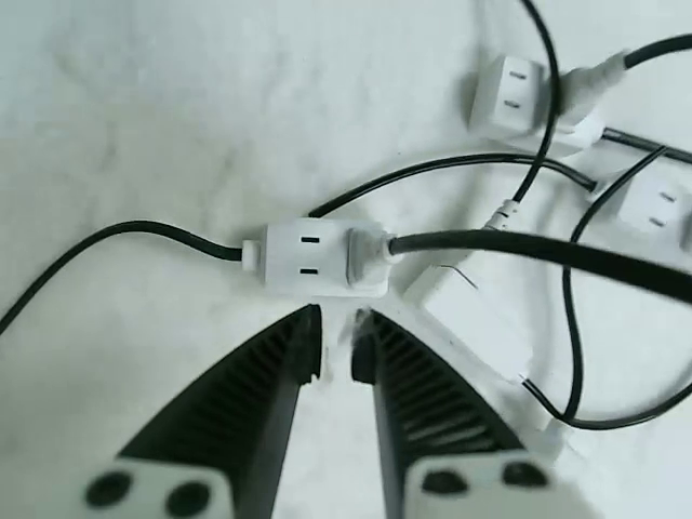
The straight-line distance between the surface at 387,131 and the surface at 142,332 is 12.9cm.
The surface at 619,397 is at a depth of 21.5cm.
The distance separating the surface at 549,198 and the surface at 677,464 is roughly 13.1cm.
